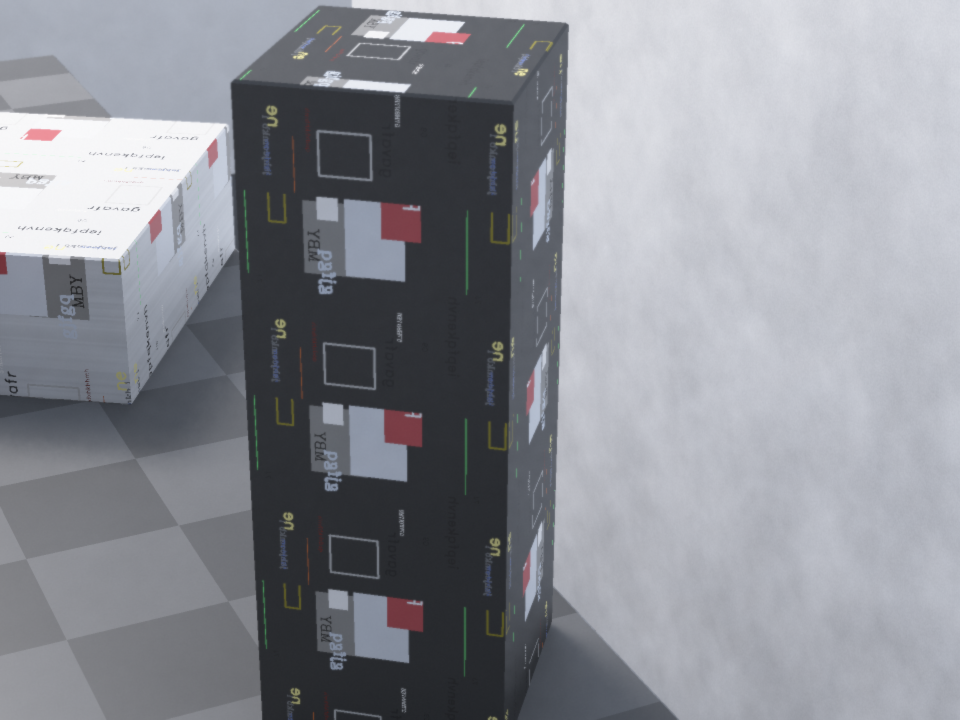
The z-distance from the camera to the box @ (402,358) is 50.5 cm.
From where the picture was taken, the point at (256,69) is about 49.1 cm away.
The estimated depth of the point at (568,143) from the camera is 101.6 cm.
